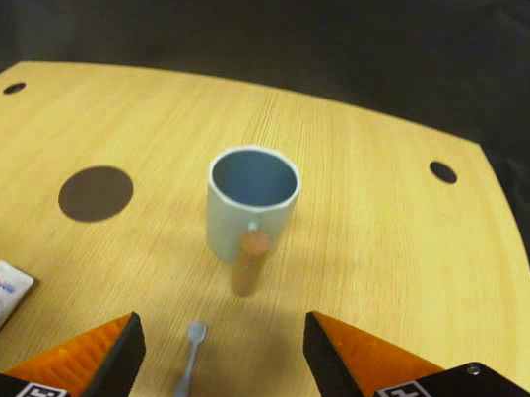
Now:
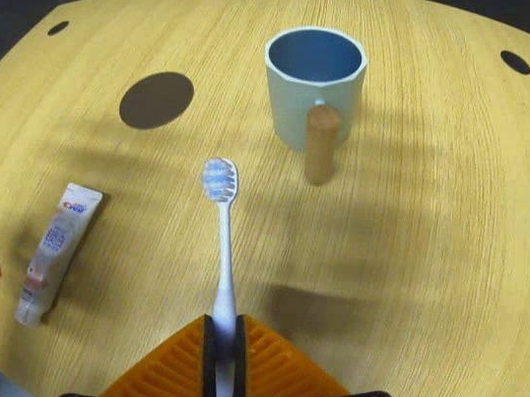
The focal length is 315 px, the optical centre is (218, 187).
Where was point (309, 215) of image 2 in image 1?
[232, 325]
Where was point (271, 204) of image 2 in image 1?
[197, 311]
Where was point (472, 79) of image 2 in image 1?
[398, 189]
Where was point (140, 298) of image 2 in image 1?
hidden
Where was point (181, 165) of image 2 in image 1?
[113, 265]
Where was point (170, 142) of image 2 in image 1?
[105, 240]
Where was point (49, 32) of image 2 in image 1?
[5, 90]
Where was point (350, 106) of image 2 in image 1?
[280, 228]
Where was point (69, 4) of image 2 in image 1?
[31, 64]
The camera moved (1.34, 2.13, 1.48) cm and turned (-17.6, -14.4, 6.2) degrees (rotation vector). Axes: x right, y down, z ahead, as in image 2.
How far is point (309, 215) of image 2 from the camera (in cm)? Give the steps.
In image 1: (232, 325)
Lens distortion: too large to triangulate
Depth by eye ≈ 24.7 cm
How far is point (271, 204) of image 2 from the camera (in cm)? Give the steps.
In image 1: (197, 311)
Lens distortion: too large to triangulate
Depth by eye ≈ 25.9 cm
